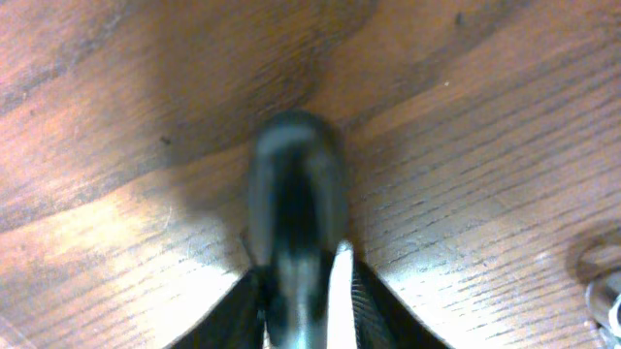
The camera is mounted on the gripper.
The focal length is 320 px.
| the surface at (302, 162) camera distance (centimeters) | 7.7 |
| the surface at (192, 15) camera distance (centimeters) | 7.1 |
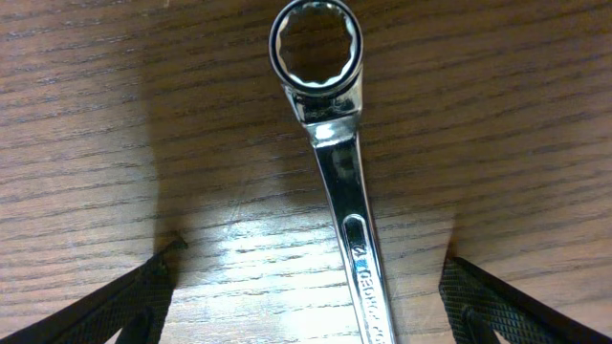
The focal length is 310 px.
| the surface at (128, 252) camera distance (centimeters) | 9.3 |
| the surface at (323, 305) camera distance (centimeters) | 10.0 |
